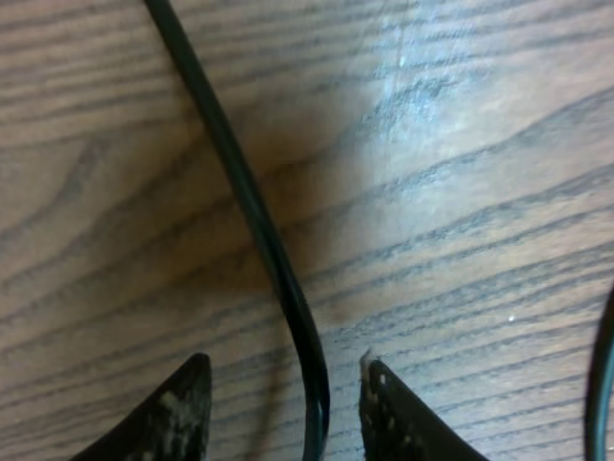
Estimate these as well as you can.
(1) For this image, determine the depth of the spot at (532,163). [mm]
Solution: ~106 millimeters
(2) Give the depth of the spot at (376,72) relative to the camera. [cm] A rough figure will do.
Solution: ~10 centimeters
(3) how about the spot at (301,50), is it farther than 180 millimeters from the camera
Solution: no
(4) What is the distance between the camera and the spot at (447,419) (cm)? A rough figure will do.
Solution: ~12 centimeters
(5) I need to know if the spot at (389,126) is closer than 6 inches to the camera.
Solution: yes
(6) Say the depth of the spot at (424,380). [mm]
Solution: ~119 millimeters
